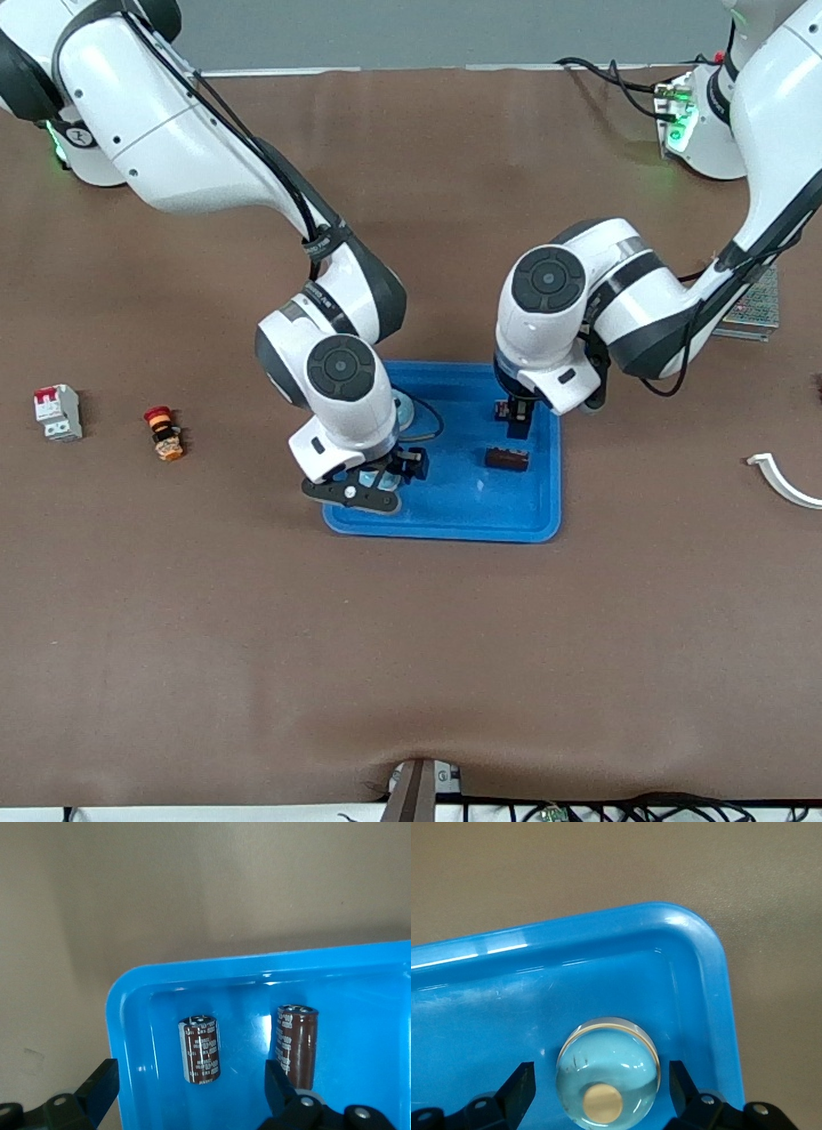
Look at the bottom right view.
From the look of it, the blue bell near <608, 1069> is 0.130 m from the camera.
The left/right displacement of the blue bell near <608, 1069> relative to the tool tip is 0.006 m right.
